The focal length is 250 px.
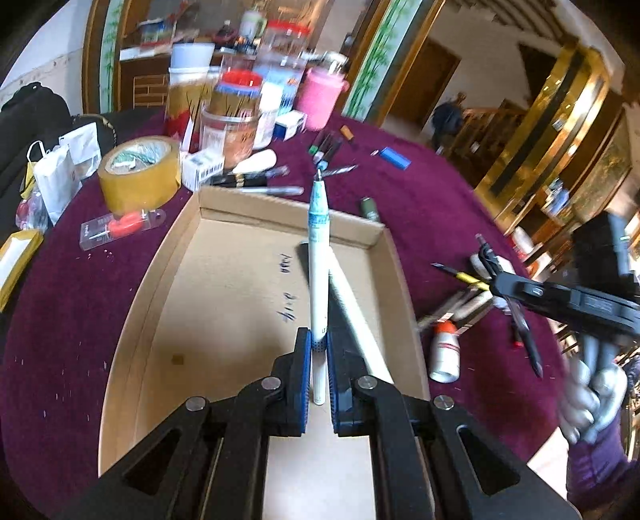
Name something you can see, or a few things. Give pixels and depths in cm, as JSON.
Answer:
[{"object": "open cardboard box", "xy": [168, 272], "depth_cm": 17.8}, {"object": "small white bottle", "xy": [445, 354], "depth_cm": 20.9}, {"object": "green cylinder", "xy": [370, 208], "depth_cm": 33.5}, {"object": "purple worktop", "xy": [420, 208], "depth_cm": 41.8}, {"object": "white pen", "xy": [319, 280], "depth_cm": 9.6}]

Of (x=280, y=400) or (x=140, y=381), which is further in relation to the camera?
(x=140, y=381)

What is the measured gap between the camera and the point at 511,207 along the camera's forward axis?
1713mm

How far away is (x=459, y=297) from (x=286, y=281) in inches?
9.00

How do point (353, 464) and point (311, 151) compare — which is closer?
point (353, 464)

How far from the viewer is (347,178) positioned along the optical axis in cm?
39.1

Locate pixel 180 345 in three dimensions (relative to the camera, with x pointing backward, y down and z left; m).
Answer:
(-0.158, 0.058, 0.104)

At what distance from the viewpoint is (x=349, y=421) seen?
0.063 metres

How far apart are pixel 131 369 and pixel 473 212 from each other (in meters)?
0.693

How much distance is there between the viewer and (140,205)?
0.212 metres

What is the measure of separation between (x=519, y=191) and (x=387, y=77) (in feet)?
5.109

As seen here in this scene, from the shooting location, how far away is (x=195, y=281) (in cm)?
19.6

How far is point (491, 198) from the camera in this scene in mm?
1878

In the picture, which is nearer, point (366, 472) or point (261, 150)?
point (366, 472)

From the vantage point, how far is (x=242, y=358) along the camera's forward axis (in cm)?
16.8

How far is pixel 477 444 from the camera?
0.043 meters

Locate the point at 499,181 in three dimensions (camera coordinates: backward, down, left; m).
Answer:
(-1.760, -0.831, -1.716)

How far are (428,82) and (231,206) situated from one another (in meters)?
5.327
